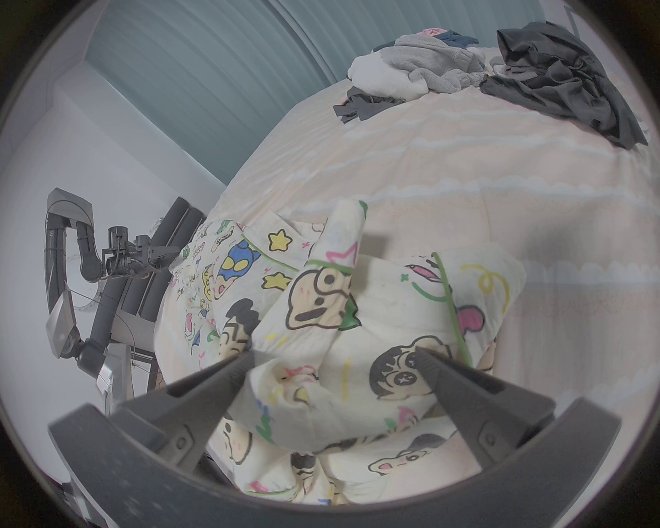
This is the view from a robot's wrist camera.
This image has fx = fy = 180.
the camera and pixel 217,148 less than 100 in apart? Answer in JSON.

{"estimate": true}

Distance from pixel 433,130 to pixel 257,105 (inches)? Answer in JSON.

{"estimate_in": 64.5}

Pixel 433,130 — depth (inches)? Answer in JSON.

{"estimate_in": 6.5}

